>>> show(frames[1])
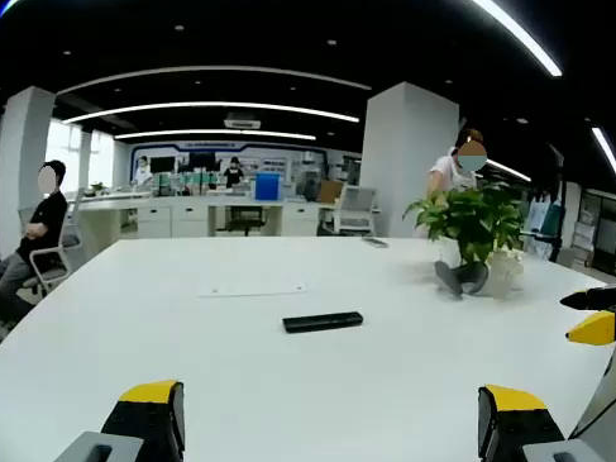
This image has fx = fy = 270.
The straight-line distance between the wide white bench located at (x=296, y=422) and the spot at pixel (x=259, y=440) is 5.2 cm.
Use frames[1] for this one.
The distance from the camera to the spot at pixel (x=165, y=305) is 49.0 cm.
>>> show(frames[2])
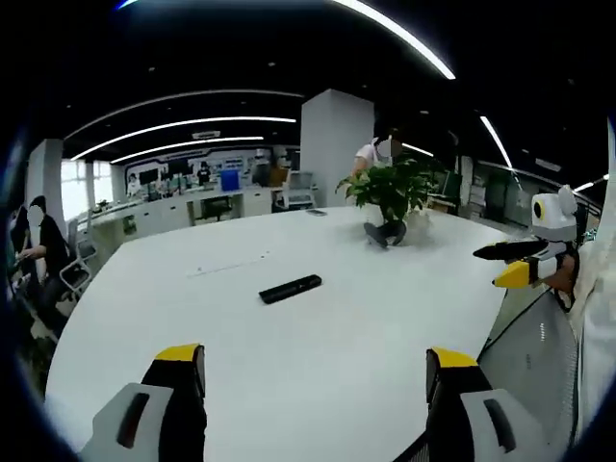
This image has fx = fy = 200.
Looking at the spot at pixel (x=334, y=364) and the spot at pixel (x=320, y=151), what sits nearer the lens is the spot at pixel (x=334, y=364).
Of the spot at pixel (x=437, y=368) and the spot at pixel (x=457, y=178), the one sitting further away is the spot at pixel (x=457, y=178).
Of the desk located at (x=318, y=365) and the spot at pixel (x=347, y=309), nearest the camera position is the desk located at (x=318, y=365).
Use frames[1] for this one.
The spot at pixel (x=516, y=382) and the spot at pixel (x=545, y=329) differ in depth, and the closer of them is the spot at pixel (x=516, y=382).
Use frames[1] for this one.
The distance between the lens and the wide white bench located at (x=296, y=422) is 24.7 cm.
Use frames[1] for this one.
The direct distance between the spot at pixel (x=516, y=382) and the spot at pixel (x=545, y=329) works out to 26.2 cm.
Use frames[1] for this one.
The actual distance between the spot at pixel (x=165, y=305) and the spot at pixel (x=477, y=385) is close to 59.0 cm.
